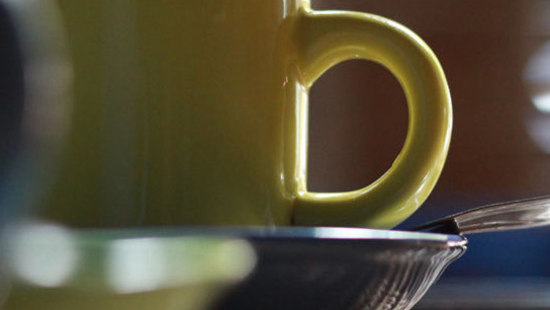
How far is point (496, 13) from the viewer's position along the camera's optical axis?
2.61 meters

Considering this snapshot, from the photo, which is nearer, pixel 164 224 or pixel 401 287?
pixel 401 287

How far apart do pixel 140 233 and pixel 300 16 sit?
0.52 ft

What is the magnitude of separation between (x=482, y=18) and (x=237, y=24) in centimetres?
232

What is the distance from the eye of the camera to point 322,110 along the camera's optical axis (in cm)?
262

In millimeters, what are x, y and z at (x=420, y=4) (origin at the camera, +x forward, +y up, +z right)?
(2629, 385, 372)

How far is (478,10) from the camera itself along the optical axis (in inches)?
103

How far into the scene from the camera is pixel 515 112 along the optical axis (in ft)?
8.45

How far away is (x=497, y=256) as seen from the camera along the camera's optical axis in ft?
7.21

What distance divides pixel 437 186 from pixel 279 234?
233cm

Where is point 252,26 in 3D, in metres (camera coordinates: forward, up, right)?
(0.37, 0.05, -0.01)

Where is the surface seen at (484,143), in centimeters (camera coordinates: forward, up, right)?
(257, 3, 53)

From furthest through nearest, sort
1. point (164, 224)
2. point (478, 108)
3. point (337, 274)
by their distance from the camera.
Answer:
point (478, 108), point (164, 224), point (337, 274)

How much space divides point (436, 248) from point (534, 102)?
7.77ft

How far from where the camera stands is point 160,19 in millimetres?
362

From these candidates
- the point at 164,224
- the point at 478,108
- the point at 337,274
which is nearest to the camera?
the point at 337,274

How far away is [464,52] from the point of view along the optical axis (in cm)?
261

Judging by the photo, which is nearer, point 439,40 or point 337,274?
point 337,274

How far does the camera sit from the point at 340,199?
0.39m

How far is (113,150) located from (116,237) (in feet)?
0.42

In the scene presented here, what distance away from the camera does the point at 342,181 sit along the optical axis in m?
2.60

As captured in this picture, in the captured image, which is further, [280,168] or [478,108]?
[478,108]

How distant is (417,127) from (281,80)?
2.2 inches
